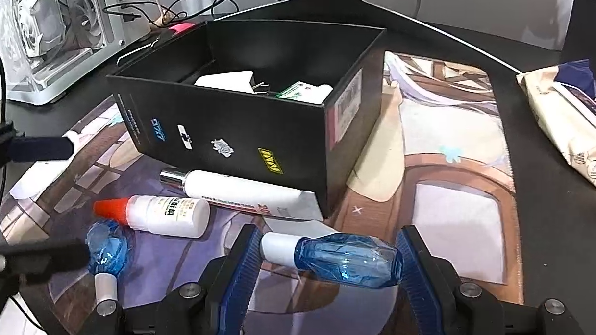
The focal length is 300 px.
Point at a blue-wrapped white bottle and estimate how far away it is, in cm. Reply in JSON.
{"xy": [344, 258], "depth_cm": 10.1}
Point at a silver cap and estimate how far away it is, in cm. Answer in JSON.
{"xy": [170, 176], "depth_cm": 17.6}
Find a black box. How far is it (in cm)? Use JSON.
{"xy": [255, 136], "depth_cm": 14.5}
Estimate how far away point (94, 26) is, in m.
0.393
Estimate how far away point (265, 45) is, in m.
0.242
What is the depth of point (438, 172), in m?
0.191
